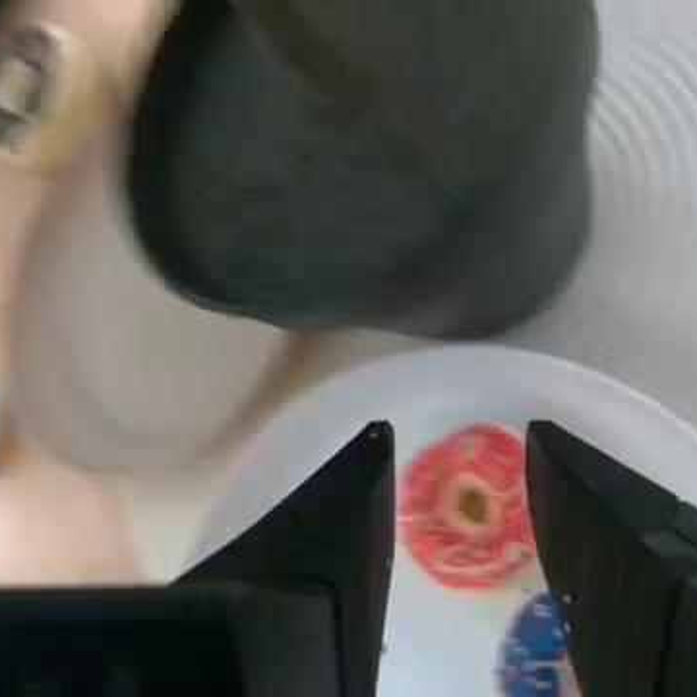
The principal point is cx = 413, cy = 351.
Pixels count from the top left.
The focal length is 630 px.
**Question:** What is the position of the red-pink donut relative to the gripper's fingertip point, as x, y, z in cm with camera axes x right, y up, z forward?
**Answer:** (0.5, -3.2, 6.7)

